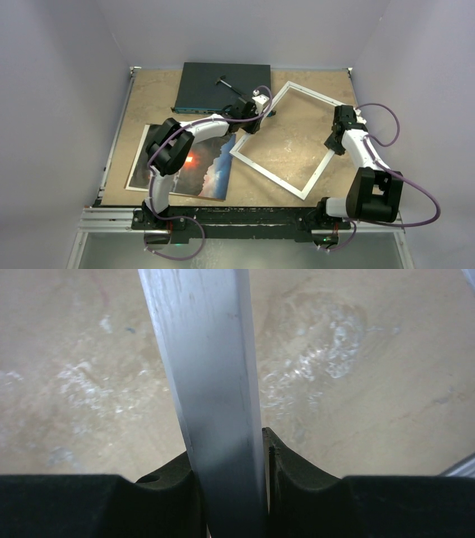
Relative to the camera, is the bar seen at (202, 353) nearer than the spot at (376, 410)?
Yes
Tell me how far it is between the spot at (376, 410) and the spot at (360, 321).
That's roughly 8.1 cm.
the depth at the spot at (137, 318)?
17.7 cm or so.
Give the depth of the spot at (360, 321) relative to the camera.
About 18.7 cm.
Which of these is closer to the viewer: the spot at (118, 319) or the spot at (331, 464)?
It looks like the spot at (118, 319) is nearer.
